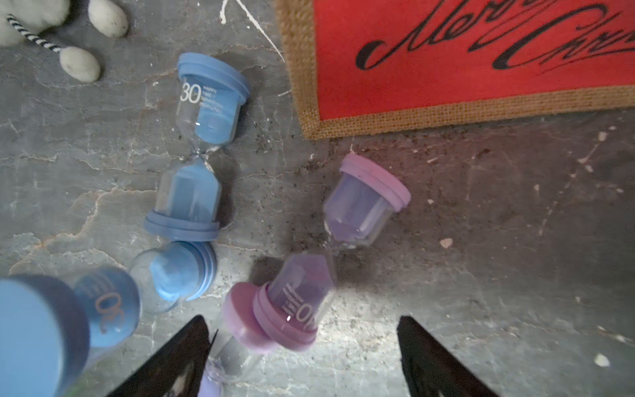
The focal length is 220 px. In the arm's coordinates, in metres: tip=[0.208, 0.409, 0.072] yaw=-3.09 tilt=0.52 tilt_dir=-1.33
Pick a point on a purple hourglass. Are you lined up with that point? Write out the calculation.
Purple hourglass: at (329, 254)
Going straight down, the gripper lands at: (314, 297)
Error right in the picture ≈ 0.008 m
Error up in the picture ≈ 0.017 m
Picture right, in the arm's axes = (cos(yaw), sin(yaw)) = (cos(-3.09), sin(-3.09)) = (-0.999, -0.052)
Picture up, in the arm's axes = (-sin(yaw), cos(yaw)) = (0.052, -0.999)
Move = error right × picture right + error up × picture up = 0.008 × (-0.999, -0.052) + 0.017 × (0.052, -0.999) = (-0.007, -0.017) m
Target = tip + move = (0.208, 0.409) + (-0.007, -0.017) = (0.201, 0.392) m
Distance to move = √((-0.007)² + (-0.017)²) = 0.018 m
Lined up (within 0.02 m)? 0.018 < 0.02, so yes
